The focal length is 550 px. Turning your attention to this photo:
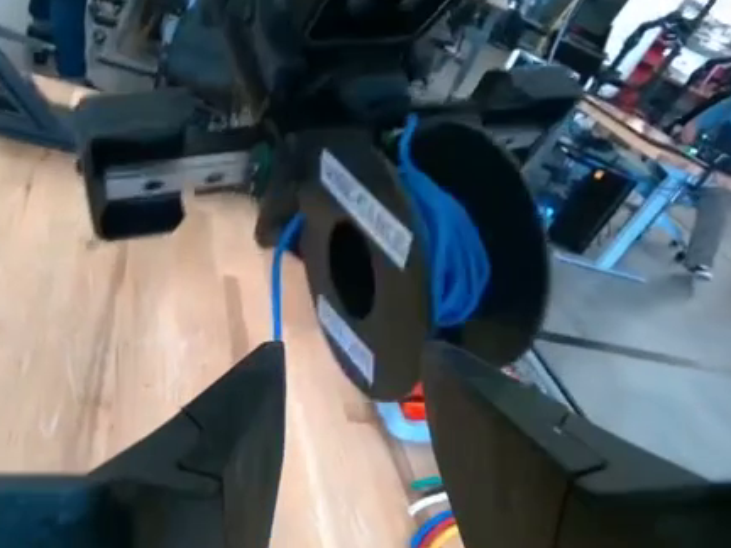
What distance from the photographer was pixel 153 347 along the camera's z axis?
0.39m

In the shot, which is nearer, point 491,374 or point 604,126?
point 491,374

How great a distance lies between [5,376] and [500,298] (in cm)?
32.3

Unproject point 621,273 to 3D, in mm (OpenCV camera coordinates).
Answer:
(1565, -6, 3580)

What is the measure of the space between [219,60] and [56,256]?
245mm

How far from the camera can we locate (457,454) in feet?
0.28

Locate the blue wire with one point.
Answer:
[276, 283]

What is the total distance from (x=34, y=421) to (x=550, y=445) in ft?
1.09

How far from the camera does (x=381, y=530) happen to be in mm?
362

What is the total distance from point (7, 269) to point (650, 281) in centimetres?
389.6

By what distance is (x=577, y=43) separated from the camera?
12.596 ft

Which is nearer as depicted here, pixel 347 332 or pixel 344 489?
pixel 347 332

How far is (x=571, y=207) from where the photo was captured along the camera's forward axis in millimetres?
3401

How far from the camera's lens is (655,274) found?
3.81 metres

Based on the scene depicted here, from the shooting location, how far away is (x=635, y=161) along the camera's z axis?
3.36 m

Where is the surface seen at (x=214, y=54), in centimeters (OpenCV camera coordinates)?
(-14.8, -21.4, 52.0)

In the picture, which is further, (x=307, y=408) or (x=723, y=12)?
(x=723, y=12)

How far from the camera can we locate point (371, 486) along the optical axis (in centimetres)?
38.6
